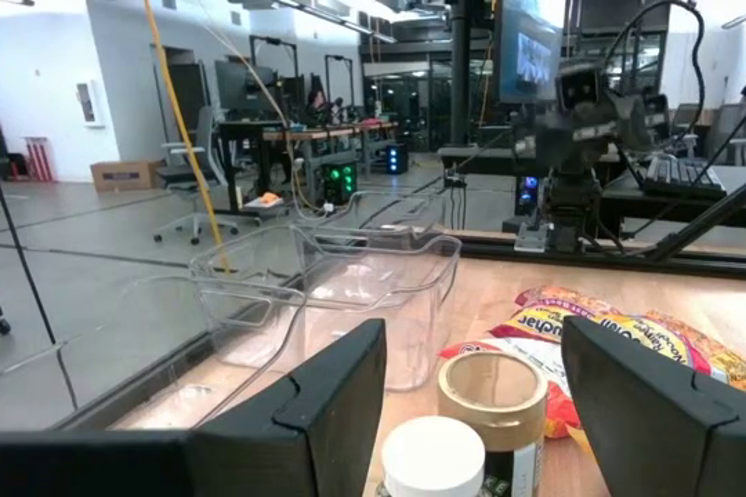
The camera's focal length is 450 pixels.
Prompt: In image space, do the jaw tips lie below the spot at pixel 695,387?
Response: no

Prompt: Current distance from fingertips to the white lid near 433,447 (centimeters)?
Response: 10.5 cm

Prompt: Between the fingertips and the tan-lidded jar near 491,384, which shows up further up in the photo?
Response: the fingertips

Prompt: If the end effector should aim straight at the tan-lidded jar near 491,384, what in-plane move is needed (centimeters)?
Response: right by 2.4 cm, then down by 10.0 cm

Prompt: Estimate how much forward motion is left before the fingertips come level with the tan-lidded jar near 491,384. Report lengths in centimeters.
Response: 11.5 cm

